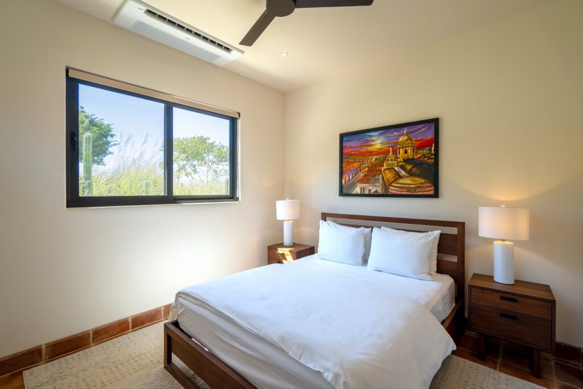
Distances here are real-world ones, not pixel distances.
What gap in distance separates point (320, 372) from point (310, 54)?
9.61 feet

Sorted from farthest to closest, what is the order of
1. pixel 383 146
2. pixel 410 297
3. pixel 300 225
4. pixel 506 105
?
pixel 300 225, pixel 383 146, pixel 506 105, pixel 410 297

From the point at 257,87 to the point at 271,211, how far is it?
1.79 metres

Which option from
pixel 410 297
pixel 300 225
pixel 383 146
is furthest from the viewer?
pixel 300 225

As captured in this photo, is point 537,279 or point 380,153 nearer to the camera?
point 537,279

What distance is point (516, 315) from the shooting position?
1.92 metres

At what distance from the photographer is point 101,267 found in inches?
92.1

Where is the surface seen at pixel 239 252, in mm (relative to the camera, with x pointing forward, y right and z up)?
(3457, -684, -771)

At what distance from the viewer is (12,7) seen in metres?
1.94

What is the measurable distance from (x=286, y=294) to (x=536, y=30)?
2.99 meters

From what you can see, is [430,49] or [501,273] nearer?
[501,273]

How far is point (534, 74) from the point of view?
2.21 meters

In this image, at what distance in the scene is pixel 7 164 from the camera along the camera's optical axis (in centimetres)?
192

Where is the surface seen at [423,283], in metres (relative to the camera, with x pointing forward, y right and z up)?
(2.20, 1.11, -0.75)

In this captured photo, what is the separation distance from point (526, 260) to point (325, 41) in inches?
108

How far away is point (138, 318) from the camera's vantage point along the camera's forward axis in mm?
2553

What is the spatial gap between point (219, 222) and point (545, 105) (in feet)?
11.1

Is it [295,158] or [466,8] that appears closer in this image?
[466,8]

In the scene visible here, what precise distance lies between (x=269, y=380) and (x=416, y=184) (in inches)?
92.8

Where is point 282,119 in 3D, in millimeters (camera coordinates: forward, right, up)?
(4121, -140, 1189)

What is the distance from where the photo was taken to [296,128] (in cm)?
398

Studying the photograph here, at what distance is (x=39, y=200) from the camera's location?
2.05 m

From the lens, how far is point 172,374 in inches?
73.3
